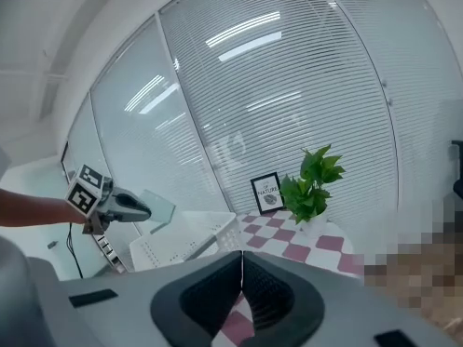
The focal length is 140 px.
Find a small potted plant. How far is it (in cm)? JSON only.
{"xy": [304, 193], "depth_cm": 41.7}
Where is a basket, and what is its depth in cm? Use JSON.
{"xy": [194, 234], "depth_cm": 59.2}
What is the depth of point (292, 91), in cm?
62.5
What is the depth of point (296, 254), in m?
0.410
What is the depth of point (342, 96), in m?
0.571
